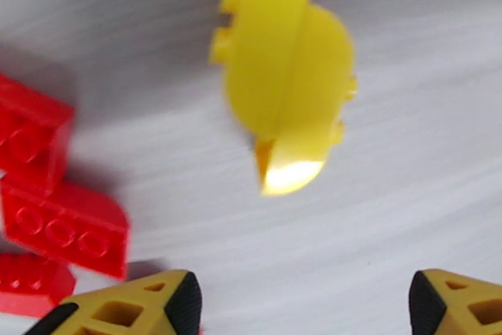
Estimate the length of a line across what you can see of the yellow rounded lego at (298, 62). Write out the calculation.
Physical size: about 4.0 cm
Edges: (223, 82), (352, 48)
Size in pixels = sqrt((352 - 223)^2 + (82 - 48)^2) = 133 px
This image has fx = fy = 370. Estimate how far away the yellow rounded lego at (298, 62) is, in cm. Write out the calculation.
Distance from the camera = focal length * physical size / size in pixels = 370 * 4.0 / 133 = 11.1 cm
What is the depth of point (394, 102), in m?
0.154
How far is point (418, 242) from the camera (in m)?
0.190
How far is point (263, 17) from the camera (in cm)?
9.9
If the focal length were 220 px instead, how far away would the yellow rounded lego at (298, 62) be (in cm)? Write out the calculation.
Distance from the camera = focal length * physical size / size in pixels = 220 * 4.0 / 133 = 6.6 cm
